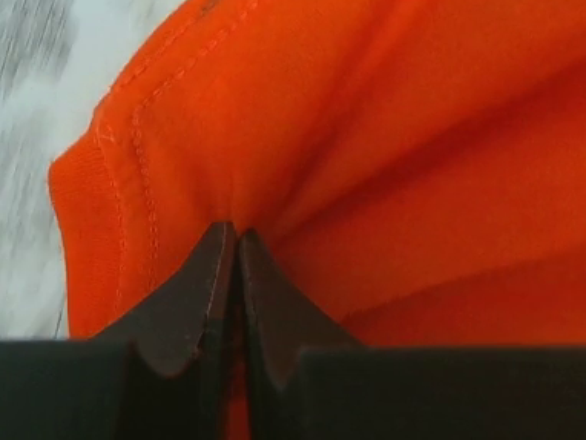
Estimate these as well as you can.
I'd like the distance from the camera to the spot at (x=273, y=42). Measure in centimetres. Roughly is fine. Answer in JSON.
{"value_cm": 13}
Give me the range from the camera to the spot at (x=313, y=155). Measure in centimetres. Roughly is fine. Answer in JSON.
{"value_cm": 14}
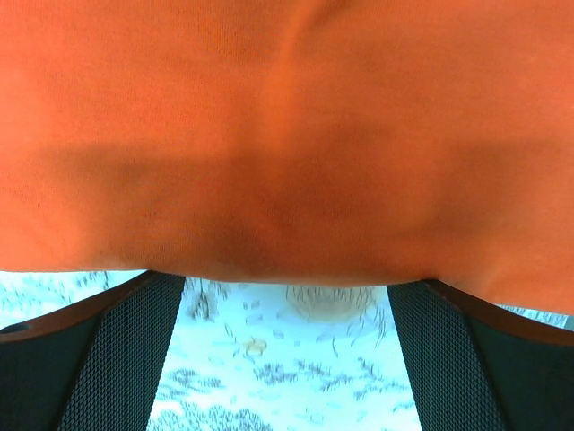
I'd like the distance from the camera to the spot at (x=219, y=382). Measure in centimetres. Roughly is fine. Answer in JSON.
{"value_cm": 19}
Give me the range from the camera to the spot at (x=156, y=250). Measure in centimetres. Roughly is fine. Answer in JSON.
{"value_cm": 12}
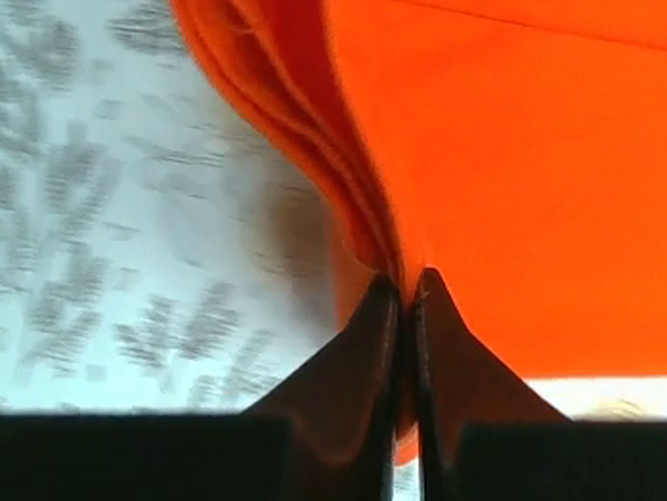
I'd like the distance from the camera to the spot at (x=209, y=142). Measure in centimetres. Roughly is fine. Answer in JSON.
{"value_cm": 21}
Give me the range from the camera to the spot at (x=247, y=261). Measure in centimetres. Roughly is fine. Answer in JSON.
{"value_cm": 22}
